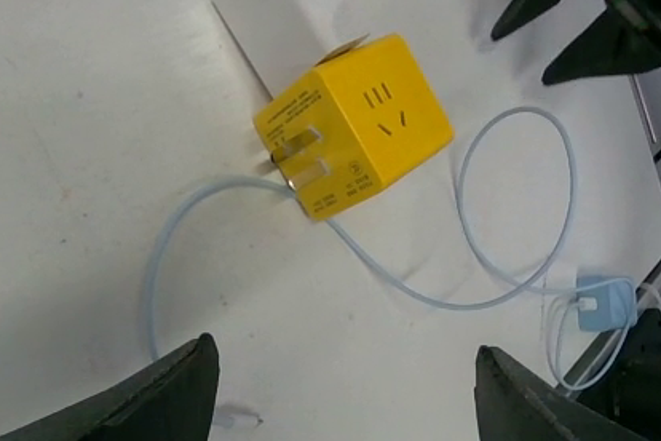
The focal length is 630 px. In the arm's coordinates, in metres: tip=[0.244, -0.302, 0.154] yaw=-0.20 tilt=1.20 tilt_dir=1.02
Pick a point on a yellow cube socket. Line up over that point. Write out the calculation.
Yellow cube socket: pixel (348, 127)
Where the gripper would land: (124, 370)
Offset right in the image ≈ 0.062 m
Offset up in the image ≈ 0.103 m
Image right, in the arm's axes = (cos(yaw), sin(yaw)) = (cos(-0.20), sin(-0.20)) = (0.980, -0.199)
Image up, in the arm's axes = (-sin(yaw), cos(yaw)) = (0.199, 0.980)
Move = offset right × image right + offset up × image up = 0.062 × (0.980, -0.199) + 0.103 × (0.199, 0.980) = (0.081, 0.089) m
Target = tip + move = (0.244, -0.302) + (0.081, 0.089) = (0.325, -0.213) m
Distance to move = √(0.081² + 0.089²) = 0.120 m
Lined up already (within 0.02 m)? 0.120 ≥ 0.02, so no
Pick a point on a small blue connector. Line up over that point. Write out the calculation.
Small blue connector: pixel (601, 302)
Where the gripper would land: (124, 370)
Offset right in the image ≈ 0.348 m
Offset up in the image ≈ 0.065 m
Image right, in the arm's axes = (cos(yaw), sin(yaw)) = (cos(-0.20), sin(-0.20)) = (0.980, -0.199)
Image up, in the arm's axes = (-sin(yaw), cos(yaw)) = (0.199, 0.980)
Move = offset right × image right + offset up × image up = 0.348 × (0.980, -0.199) + 0.065 × (0.199, 0.980) = (0.354, -0.006) m
Target = tip + move = (0.244, -0.302) + (0.354, -0.006) = (0.598, -0.308) m
Distance to move = √(0.354² + (-0.006)²) = 0.354 m
Lined up already (within 0.02 m)? 0.354 ≥ 0.02, so no
